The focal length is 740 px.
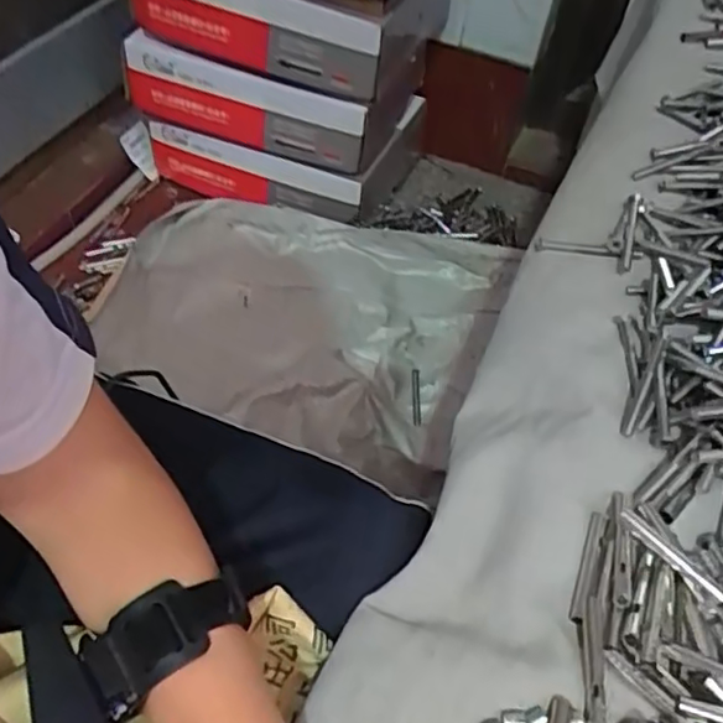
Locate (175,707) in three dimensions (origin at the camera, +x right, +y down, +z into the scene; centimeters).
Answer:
(-7.8, 14.5, 31.1)

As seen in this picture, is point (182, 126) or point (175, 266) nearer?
point (175, 266)

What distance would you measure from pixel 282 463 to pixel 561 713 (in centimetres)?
20.7

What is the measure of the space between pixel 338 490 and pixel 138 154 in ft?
3.24

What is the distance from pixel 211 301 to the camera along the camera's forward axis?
40.52 inches

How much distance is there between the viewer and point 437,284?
105.1 cm

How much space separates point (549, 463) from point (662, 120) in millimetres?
432

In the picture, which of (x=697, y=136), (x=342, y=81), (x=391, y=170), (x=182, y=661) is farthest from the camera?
(x=391, y=170)

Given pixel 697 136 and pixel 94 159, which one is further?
pixel 94 159

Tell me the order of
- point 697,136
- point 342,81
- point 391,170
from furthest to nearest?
point 391,170 → point 342,81 → point 697,136

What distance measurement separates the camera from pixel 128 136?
125.1cm

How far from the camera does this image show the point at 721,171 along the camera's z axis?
631 millimetres

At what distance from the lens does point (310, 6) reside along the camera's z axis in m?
0.92

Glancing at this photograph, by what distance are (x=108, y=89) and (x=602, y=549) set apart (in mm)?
1129

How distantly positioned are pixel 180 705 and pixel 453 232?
97.4 cm

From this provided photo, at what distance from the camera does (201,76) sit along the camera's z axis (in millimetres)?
1073

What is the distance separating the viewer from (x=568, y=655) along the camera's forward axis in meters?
0.38

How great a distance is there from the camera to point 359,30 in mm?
914

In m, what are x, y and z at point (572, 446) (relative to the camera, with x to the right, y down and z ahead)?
(0.129, 0.052, 0.455)

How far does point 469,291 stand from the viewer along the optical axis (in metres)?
1.04

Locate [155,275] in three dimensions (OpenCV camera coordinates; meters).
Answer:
(-0.291, -0.121, 1.050)

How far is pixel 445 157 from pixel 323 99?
0.38m

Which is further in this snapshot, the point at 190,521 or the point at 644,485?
the point at 644,485
